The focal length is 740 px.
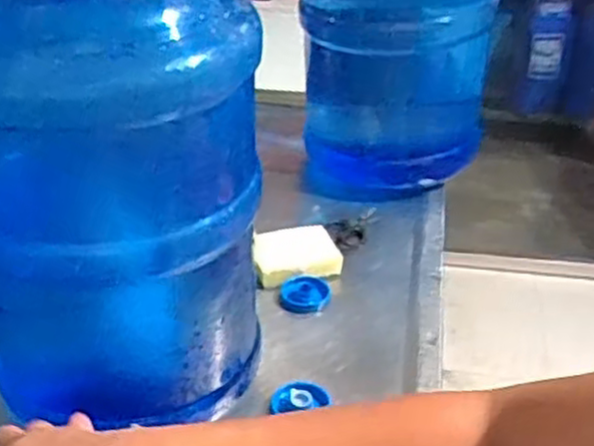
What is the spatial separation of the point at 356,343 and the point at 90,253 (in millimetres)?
359

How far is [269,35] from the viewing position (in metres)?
1.775

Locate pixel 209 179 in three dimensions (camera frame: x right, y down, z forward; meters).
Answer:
(-0.063, -0.029, 0.535)

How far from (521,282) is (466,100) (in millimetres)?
1323

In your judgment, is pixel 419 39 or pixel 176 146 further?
pixel 419 39

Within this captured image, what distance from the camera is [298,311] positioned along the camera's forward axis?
850 mm

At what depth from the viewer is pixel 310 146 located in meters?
1.135

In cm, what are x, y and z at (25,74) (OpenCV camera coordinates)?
(-16.5, -8.8, 46.1)

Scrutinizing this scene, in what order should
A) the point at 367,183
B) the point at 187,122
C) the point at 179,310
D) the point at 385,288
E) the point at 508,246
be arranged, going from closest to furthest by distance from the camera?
the point at 187,122
the point at 179,310
the point at 385,288
the point at 367,183
the point at 508,246

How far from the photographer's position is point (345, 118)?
1120mm

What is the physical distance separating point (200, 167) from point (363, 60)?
1.638ft

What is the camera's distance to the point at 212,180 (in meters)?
0.538

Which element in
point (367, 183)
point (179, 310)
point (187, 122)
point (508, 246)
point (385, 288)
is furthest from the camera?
point (508, 246)

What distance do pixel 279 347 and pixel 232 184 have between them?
0.968ft

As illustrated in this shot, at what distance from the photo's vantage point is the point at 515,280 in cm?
230.2

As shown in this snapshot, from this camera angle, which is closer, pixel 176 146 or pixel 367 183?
pixel 176 146

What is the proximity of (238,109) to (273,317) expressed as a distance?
0.360m

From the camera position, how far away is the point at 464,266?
2.323m

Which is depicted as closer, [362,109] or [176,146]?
[176,146]

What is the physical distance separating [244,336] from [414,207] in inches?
17.25

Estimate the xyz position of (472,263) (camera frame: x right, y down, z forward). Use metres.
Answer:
(0.537, 0.130, 2.324)

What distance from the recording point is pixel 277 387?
2.419ft

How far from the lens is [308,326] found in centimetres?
82.5
